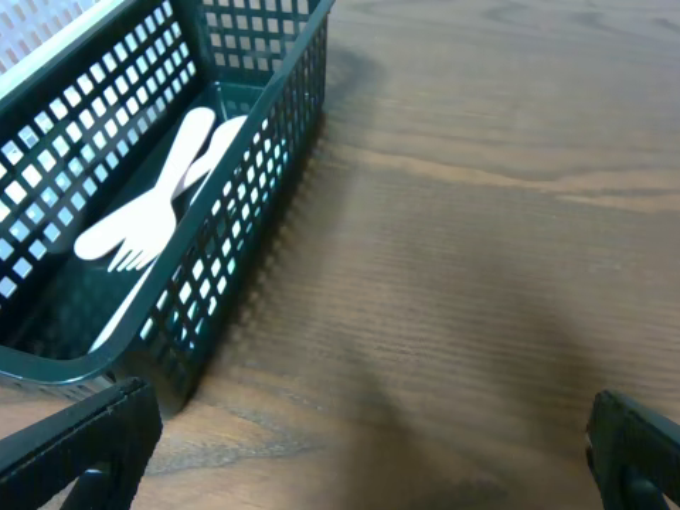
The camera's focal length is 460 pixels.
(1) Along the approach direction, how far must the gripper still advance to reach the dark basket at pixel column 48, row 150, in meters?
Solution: Something like 0.169 meters.
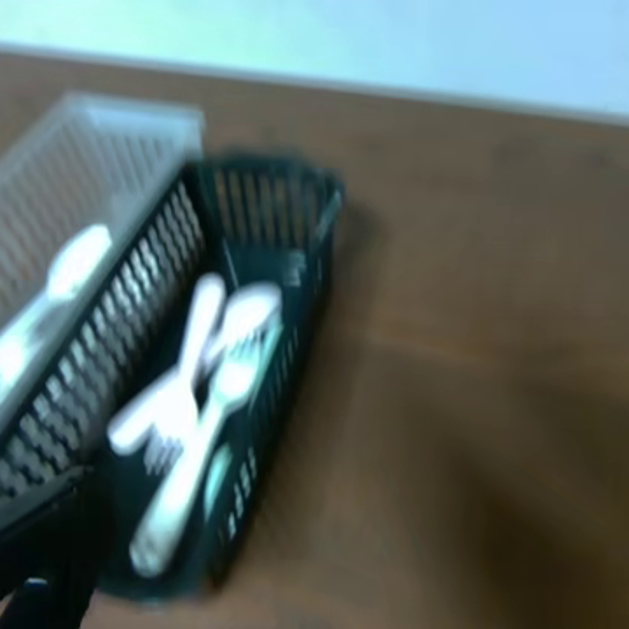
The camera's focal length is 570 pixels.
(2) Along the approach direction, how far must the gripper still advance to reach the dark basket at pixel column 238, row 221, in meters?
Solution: Something like 0.367 meters.
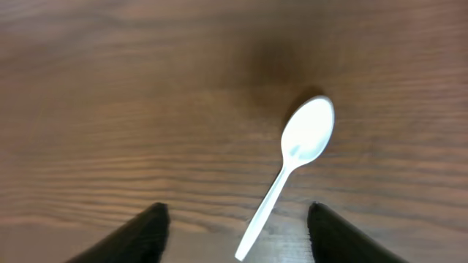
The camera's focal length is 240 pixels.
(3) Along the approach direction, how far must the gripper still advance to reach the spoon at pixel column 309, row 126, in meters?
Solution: Something like 0.117 meters.
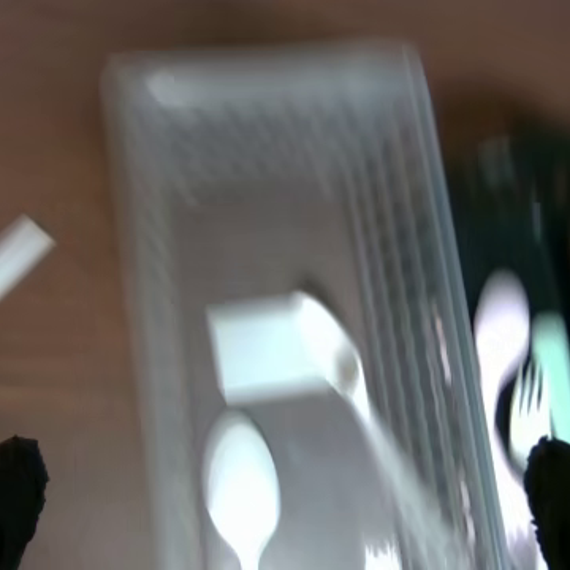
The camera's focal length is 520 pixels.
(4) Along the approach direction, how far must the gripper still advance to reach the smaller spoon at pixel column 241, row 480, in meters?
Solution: Something like 0.123 meters.
